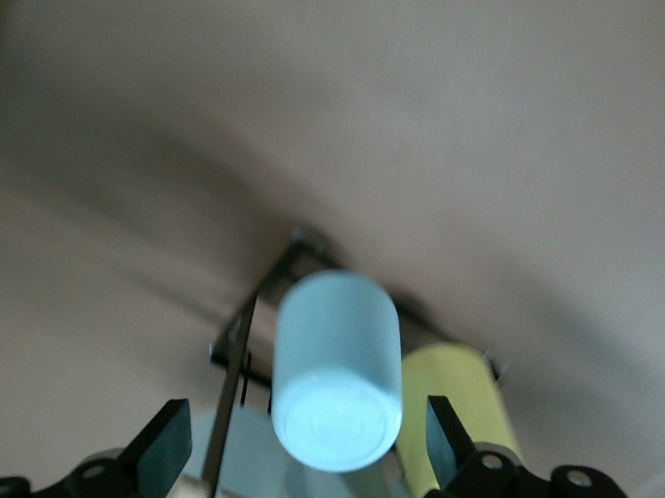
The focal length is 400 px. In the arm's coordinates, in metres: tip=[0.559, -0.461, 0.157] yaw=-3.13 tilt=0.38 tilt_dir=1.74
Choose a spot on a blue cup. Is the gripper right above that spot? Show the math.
Blue cup: pixel (339, 374)
Going straight down, the gripper lands at: (310, 383)
Gap right in the image ≈ 0.012 m
Gap up in the image ≈ 0.005 m
Image right, in the arm's axes = (cos(yaw), sin(yaw)) = (cos(-3.13), sin(-3.13)) = (-1.000, -0.012)
Image up, in the arm's axes = (-sin(yaw), cos(yaw)) = (0.012, -1.000)
Move = gap right × image right + gap up × image up = 0.012 × (-1.000, -0.012) + 0.005 × (0.012, -1.000) = (-0.012, -0.005) m
Target = tip + move = (0.559, -0.461) + (-0.012, -0.005) = (0.547, -0.466) m
Length of the move = √((-0.012)² + (-0.005)²) = 0.013 m
Lined up (within 0.02 m)? 0.013 < 0.02, so yes
